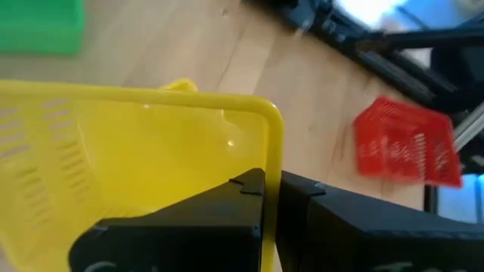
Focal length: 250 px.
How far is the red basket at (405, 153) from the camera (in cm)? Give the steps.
True size: about 15.5 cm
Edge pixels: (355, 135), (452, 146)
Apparent size = sqrt((452 - 355)^2 + (146 - 135)^2) = 98 px
Distance from the camera = focal length * true size / apparent size = 250 * 15.5 / 98 = 39.5 cm
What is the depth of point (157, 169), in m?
0.170
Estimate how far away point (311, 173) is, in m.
0.335
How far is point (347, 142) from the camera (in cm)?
37.6
